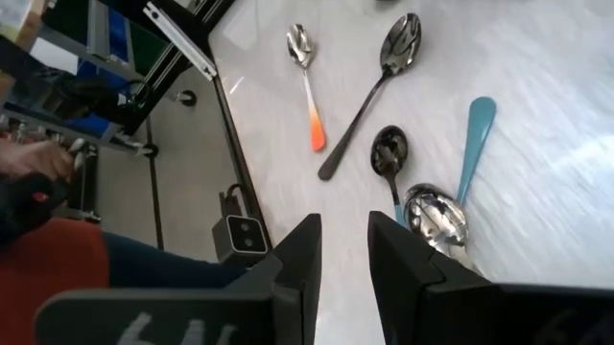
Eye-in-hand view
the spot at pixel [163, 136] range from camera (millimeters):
2464
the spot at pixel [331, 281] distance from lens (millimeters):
284
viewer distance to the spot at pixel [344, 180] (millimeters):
305
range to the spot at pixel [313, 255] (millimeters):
76
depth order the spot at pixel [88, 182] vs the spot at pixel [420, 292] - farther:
spot at pixel [88, 182]
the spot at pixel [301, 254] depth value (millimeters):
74
